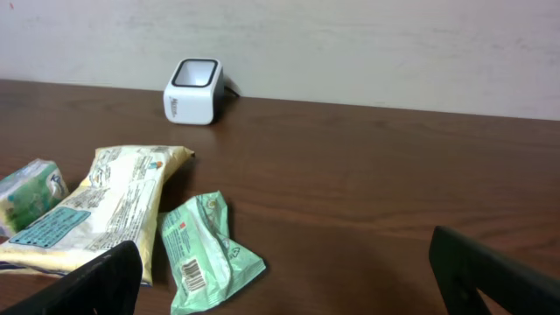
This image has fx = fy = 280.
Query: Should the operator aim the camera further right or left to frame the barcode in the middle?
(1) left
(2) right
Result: 1
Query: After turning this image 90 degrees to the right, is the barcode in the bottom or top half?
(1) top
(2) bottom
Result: 1
